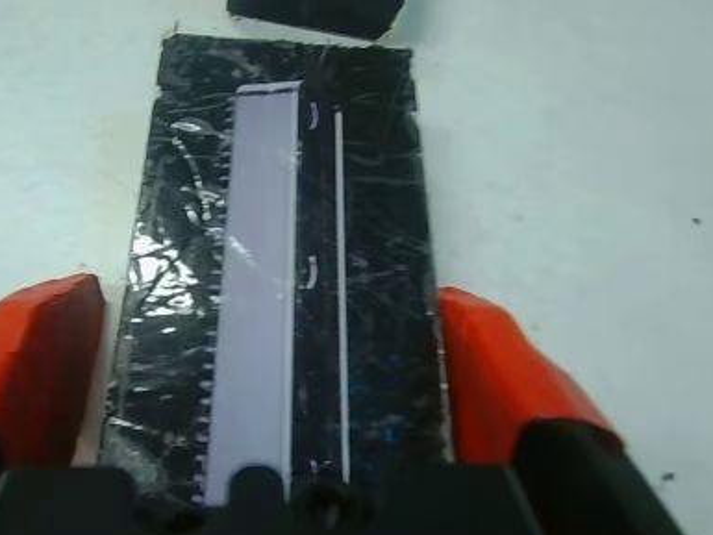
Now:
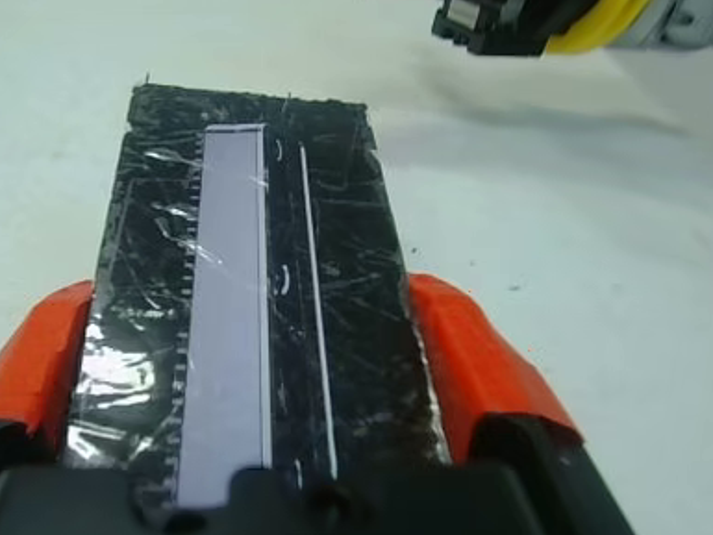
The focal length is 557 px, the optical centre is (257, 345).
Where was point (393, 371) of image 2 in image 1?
moved
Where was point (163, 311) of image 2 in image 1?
moved
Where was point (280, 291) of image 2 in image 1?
moved
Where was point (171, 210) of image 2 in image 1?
moved
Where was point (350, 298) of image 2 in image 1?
moved
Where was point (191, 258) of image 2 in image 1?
moved
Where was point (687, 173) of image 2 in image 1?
out of view
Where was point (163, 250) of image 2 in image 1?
moved
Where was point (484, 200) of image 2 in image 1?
out of view
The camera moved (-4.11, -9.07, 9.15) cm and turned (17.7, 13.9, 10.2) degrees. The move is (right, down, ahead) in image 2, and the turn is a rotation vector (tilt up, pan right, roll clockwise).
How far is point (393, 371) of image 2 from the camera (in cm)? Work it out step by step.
In image 1: it moved, so can't triangulate
Depth by eye ~ 10.3 cm
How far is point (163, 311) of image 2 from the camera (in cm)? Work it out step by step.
In image 1: it moved, so can't triangulate
Depth by eye ~ 10.7 cm
